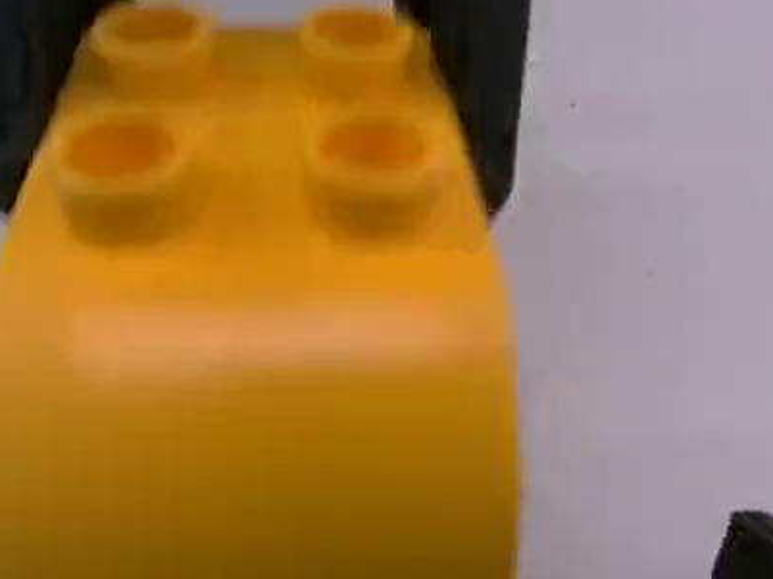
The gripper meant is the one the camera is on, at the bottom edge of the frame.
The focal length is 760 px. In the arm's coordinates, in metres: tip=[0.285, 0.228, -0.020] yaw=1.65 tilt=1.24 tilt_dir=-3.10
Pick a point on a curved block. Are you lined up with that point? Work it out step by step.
Curved block: at (239, 466)
Spot straight below the gripper: (373, 558)
Offset right in the image: about -0.013 m
Offset up in the image: about -0.019 m (as if seen from straight overhead; perspective puts the point's pixel above the landing spot)
Image right, in the arm's axes = (cos(yaw), sin(yaw)) = (cos(1.65), sin(1.65)) = (-0.079, 0.997)
Image up, in the arm's axes = (-sin(yaw), cos(yaw)) = (-0.997, -0.079)
Move = offset right * image right + offset up * image up = -0.013 * (-0.079, 0.997) + (-0.019) * (-0.997, -0.079) = (0.020, -0.011) m
Target = tip + move = (0.285, 0.228) + (0.020, -0.011) = (0.305, 0.217) m
Distance to move = sqrt(0.020^2 + (-0.011)^2) = 0.023 m
Lined up (within 0.02 m)? 0.023 >= 0.02, so no
